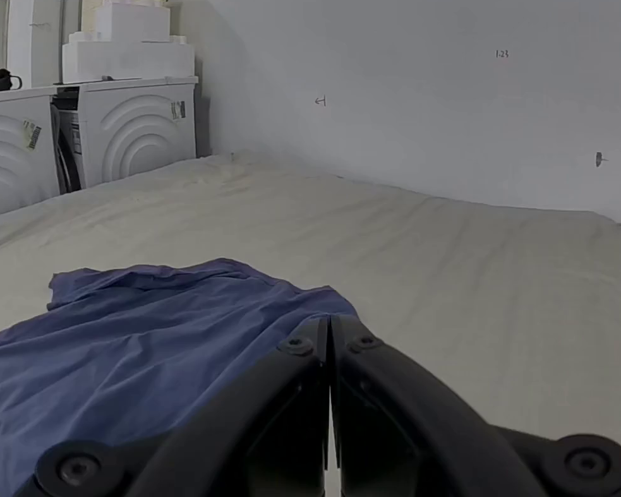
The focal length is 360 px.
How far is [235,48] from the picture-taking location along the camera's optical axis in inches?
53.79

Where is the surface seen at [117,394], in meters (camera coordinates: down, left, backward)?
(0.183, 0.225, -0.374)

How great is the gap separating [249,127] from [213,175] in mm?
422

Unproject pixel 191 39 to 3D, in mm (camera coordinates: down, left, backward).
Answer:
(-990, 608, -1493)

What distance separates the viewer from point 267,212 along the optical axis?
89.6 centimetres

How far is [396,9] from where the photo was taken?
37.66 inches

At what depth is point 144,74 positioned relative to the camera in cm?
122.6

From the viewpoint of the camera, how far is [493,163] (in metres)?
0.995

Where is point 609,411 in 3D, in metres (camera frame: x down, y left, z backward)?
(0.222, -0.342, -0.309)

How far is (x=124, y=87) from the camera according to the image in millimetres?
1128

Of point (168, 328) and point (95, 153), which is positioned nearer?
point (168, 328)

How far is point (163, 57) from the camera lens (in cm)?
127.6

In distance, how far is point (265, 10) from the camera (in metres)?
1.215

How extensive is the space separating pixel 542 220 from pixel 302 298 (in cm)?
70.7

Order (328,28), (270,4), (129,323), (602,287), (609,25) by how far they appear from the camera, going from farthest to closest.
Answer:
(270,4) > (328,28) > (609,25) > (602,287) > (129,323)

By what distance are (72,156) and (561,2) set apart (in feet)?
5.586

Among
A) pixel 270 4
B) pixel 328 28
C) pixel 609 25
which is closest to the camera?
pixel 609 25

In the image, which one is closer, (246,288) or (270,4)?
(246,288)

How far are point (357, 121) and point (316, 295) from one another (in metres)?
0.834

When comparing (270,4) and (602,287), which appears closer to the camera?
(602,287)

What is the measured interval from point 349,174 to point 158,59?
924mm

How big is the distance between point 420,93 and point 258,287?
0.833 m

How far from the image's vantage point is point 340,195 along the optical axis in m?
1.025
